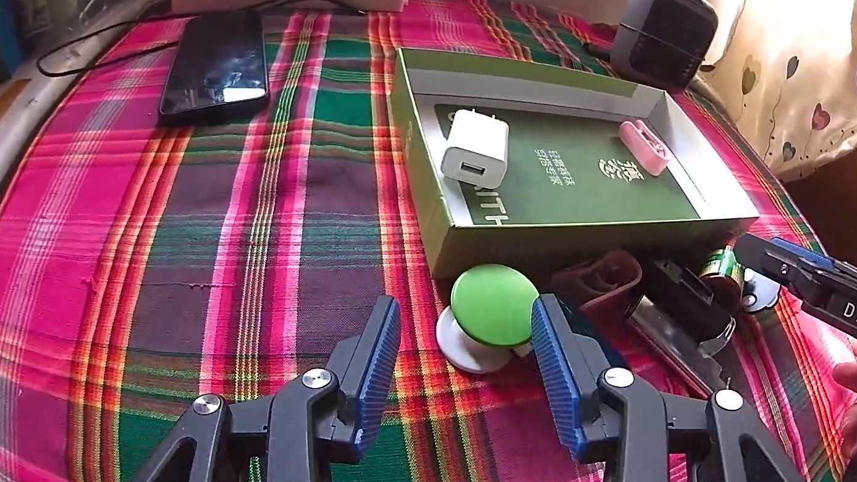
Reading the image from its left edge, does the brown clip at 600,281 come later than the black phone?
yes
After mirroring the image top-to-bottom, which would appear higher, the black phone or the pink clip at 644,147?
the pink clip
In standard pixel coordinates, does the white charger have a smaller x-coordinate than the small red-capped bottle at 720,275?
yes
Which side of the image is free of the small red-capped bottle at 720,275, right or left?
left
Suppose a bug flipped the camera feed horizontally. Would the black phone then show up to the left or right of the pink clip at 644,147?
right
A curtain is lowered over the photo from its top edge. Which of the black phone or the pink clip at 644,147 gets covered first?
the black phone
